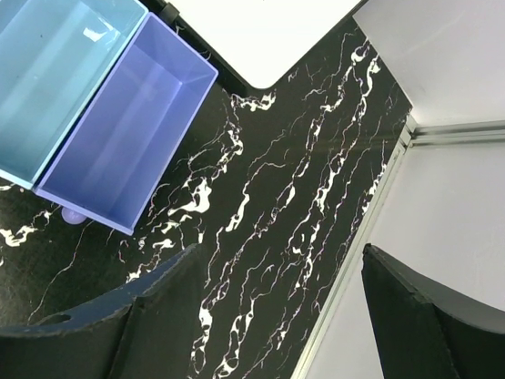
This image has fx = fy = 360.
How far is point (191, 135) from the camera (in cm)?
39.2
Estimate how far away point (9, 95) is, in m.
0.290
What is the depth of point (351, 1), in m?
0.368
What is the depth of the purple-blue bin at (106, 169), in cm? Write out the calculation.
Physical size: about 17.8 cm
Opposite edges: (75, 222), (189, 46)
Size in pixels = sqrt((189 - 75)^2 + (222 - 46)^2) = 210 px
Depth = focal length * physical size / size in pixels = 360 * 17.8 / 210 = 30.5 cm
